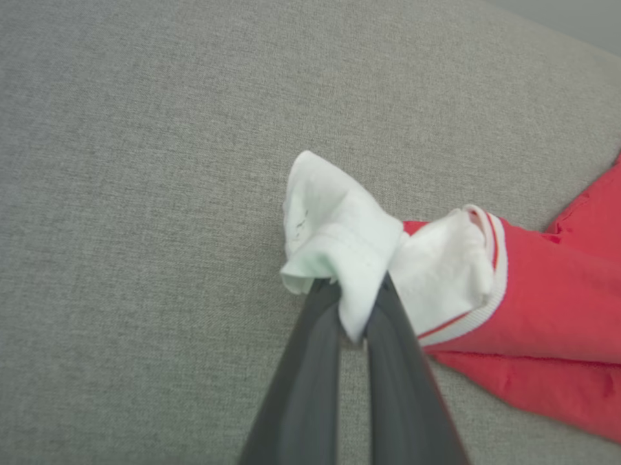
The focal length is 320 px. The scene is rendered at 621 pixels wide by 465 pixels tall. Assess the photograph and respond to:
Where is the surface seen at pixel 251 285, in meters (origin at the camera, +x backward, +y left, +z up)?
(-0.152, 0.027, -0.025)

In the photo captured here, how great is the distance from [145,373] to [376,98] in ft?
0.649

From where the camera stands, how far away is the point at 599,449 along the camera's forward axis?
0.517 feet

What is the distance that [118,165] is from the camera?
0.524 ft

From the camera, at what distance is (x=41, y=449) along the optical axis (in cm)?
12.4

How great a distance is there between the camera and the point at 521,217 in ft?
0.625

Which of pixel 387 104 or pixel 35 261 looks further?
pixel 387 104

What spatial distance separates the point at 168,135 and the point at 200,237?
59mm

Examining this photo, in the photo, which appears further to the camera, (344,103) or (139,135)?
(344,103)

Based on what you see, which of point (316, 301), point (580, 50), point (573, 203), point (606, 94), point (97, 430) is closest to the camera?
point (316, 301)

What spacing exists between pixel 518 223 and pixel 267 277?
0.520ft

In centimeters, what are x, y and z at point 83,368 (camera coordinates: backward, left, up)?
(-13.3, 9.0, -5.4)

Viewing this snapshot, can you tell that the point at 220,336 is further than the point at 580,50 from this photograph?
No

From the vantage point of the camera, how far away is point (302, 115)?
0.620 feet

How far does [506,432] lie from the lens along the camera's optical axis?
0.151m

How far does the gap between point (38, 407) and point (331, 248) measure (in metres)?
0.136

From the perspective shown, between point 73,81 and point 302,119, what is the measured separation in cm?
12.3

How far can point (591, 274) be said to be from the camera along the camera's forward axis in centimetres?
16.2

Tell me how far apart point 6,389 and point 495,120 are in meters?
0.307

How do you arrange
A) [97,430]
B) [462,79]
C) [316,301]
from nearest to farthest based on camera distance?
[316,301]
[97,430]
[462,79]

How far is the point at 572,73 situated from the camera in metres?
0.279

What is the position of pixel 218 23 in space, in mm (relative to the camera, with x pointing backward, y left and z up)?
(-207, 61, 138)

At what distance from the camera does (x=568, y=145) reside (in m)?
0.226
